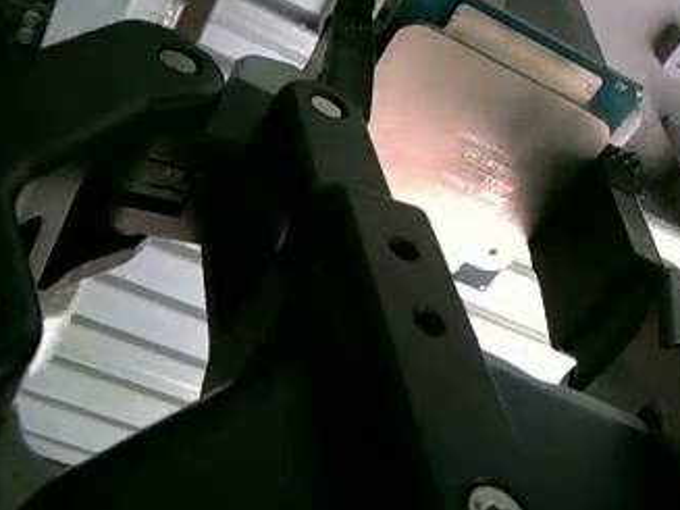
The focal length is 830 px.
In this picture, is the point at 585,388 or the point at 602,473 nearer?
the point at 602,473

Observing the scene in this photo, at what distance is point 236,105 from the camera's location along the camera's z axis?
111 millimetres

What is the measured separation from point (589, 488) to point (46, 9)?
34.7cm

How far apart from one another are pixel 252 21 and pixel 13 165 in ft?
1.04

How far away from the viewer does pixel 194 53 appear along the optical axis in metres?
0.11

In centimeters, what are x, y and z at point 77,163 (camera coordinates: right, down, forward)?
(-2.8, -1.0, 9.0)

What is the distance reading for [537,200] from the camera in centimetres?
14.3

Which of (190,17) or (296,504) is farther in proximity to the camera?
(190,17)

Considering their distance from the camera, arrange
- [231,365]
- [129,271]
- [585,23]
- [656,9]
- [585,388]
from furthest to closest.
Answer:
[129,271]
[656,9]
[585,23]
[585,388]
[231,365]

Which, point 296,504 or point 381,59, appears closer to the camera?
point 296,504

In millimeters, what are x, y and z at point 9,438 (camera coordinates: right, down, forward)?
(-26, 14, 69)

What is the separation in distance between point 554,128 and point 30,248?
8.7 cm

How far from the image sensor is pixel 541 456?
80mm

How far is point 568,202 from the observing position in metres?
0.14

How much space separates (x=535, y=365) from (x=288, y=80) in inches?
16.69

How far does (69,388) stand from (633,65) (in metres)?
0.39

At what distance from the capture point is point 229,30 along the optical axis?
0.39 meters

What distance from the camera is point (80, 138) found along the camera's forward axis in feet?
0.29

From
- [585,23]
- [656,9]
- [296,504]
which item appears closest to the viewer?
[296,504]

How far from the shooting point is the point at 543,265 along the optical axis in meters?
0.14

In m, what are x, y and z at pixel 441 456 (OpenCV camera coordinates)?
(0.008, 0.016, 0.066)

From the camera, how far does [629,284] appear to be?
12.0 centimetres
